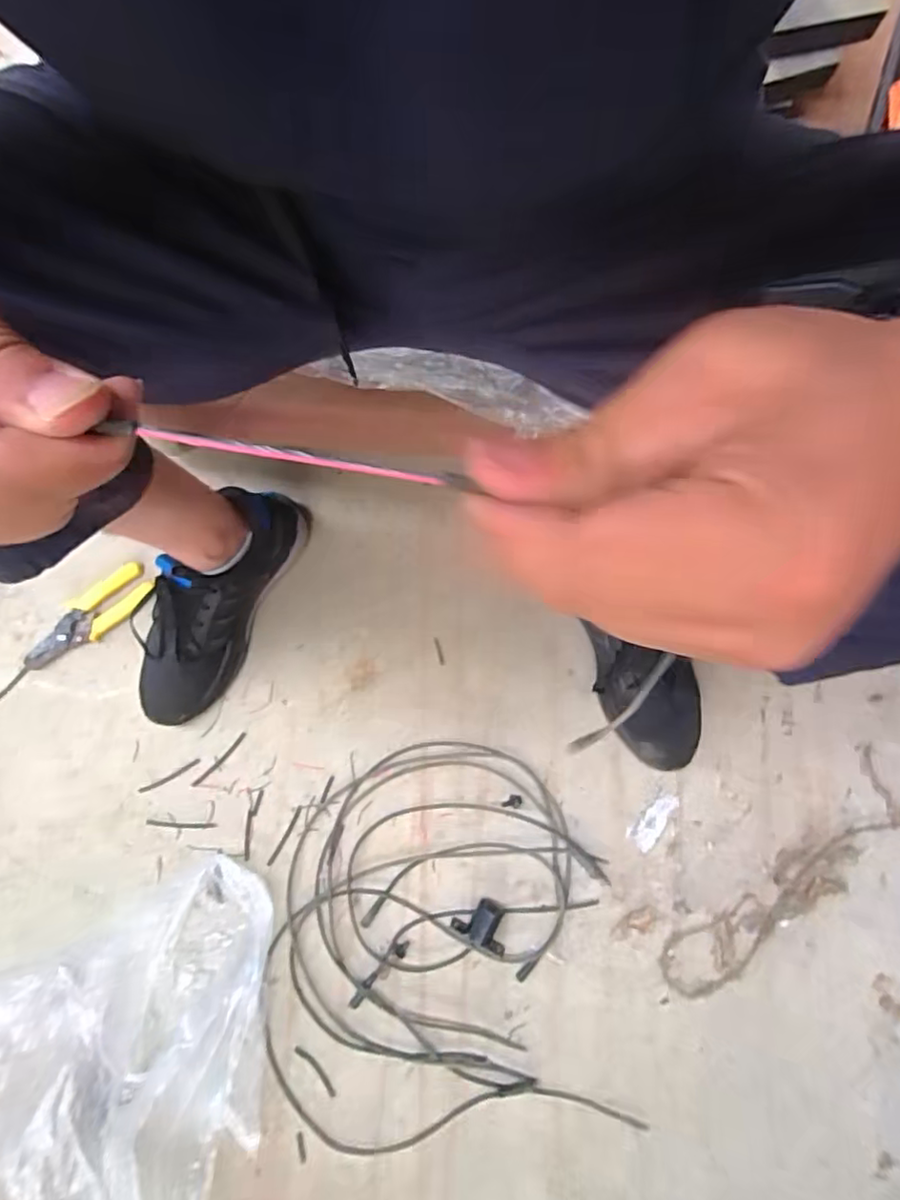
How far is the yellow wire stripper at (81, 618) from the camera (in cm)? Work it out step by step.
Opposite edges: (23, 667), (144, 577)
Actual size ≈ 17.9 cm
Size in pixels = sqrt((144 - 23)^2 + (667 - 577)^2) = 151 px
Focal length ≈ 610 px
Distance from the camera = focal length * actual size / size in pixels = 610 * 17.9 / 151 = 72.3 cm
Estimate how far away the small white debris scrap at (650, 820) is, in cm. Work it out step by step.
Opposite edges: (676, 795), (636, 848)
Actual size ≈ 7.3 cm
Size in pixels = sqrt((676 - 636)^2 + (848 - 795)^2) = 66 px
Distance from the camera = focal length * actual size / size in pixels = 610 * 7.3 / 66 = 67.5 cm
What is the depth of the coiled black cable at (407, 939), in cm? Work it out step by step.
Opposite edges: (425, 741), (425, 1142)
Actual size ≈ 41.6 cm
Size in pixels = 1142 - 741 = 401 px
Distance from the camera = focal length * actual size / size in pixels = 610 * 41.6 / 401 = 63.3 cm
